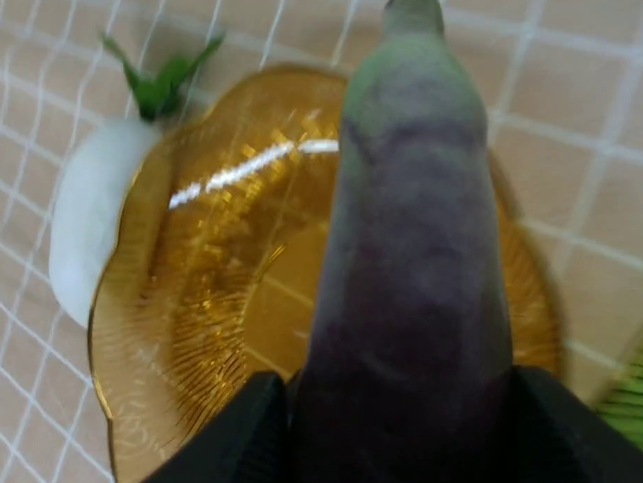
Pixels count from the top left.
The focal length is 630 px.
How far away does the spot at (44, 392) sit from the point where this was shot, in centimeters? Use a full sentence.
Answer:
The range from the camera to the spot at (44, 392) is 48.0 cm.
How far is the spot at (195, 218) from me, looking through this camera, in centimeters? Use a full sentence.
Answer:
In this image, the depth of the spot at (195, 218) is roughly 36.0 cm.
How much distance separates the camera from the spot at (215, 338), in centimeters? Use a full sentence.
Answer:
The image puts the spot at (215, 338) at a depth of 35.9 cm.
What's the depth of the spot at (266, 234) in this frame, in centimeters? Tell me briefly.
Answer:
The spot at (266, 234) is at a depth of 35.0 cm.
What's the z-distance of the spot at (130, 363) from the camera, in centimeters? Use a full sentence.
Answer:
Along the camera's viewing axis, the spot at (130, 363) is 35.8 cm out.
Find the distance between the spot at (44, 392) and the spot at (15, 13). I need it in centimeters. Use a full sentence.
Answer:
In the real scene, the spot at (44, 392) and the spot at (15, 13) are separated by 33.4 cm, point to point.
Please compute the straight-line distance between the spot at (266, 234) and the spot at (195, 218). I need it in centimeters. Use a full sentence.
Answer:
From the spot at (266, 234) to the spot at (195, 218) it is 4.2 cm.
